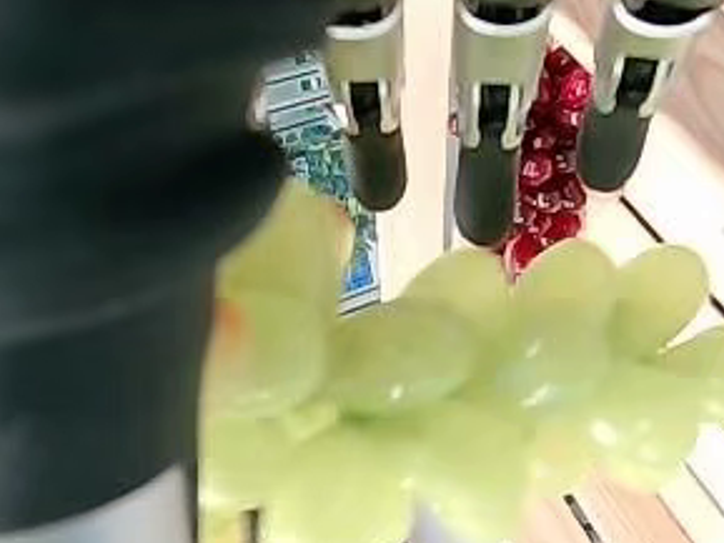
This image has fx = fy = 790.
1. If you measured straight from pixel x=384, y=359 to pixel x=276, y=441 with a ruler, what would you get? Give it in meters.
Straight line: 0.020 meters.
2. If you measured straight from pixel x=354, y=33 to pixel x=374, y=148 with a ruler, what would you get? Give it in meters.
Straight line: 0.039 meters.
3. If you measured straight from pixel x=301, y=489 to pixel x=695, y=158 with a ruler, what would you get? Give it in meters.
Straight line: 0.183 meters.
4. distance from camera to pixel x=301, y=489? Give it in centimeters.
Maybe 11.3 centimeters.
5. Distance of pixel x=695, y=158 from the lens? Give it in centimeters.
About 24.4 centimeters from the camera.
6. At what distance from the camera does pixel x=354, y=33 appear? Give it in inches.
5.8 inches from the camera.
